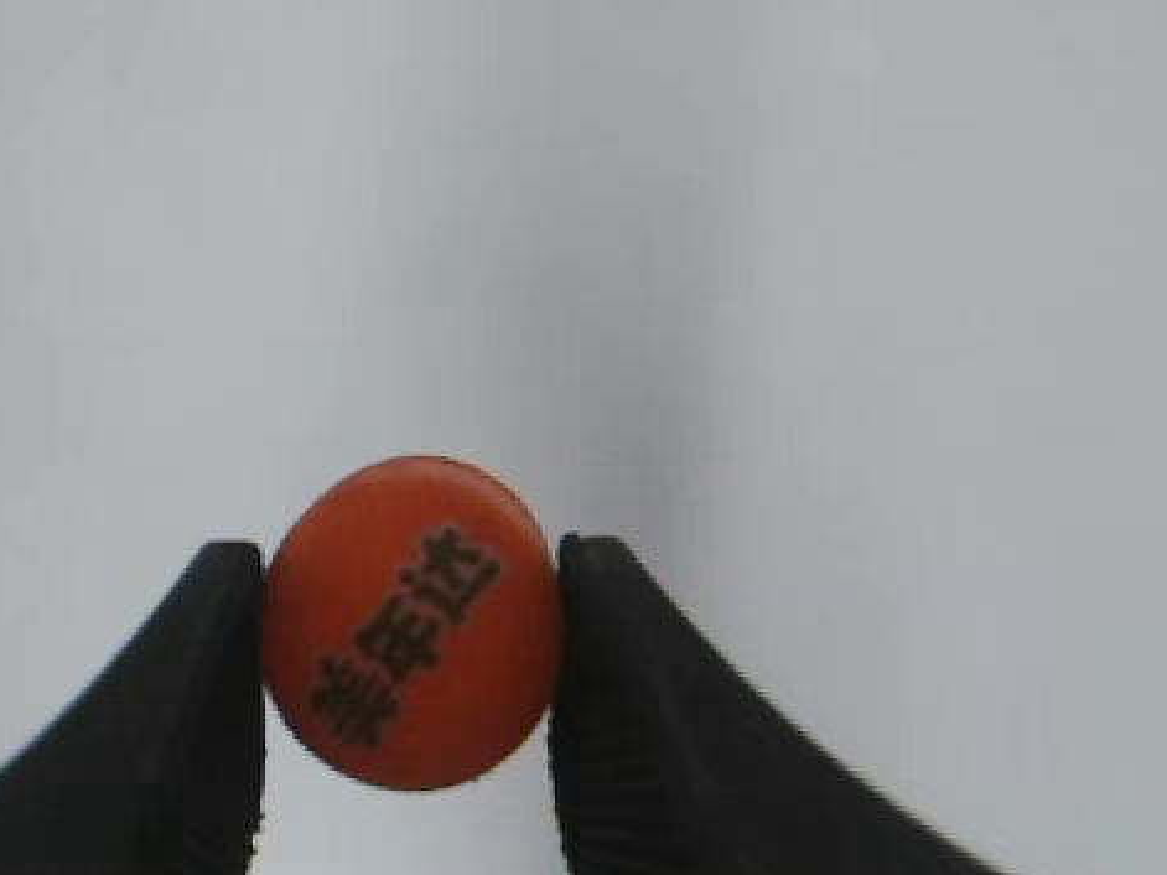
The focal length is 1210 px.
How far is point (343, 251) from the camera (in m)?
0.448
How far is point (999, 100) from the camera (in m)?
0.460
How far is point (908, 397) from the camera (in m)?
0.442
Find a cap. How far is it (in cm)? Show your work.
Location: (410, 620)
Endpoints: (412, 457), (412, 791)
Span in the image = 791 - 457 = 334 px
Physical span ≈ 3.1 cm
Distance from the camera = focal length * physical span / span in the image = 1210 * 3.1 / 334 = 11.2 cm
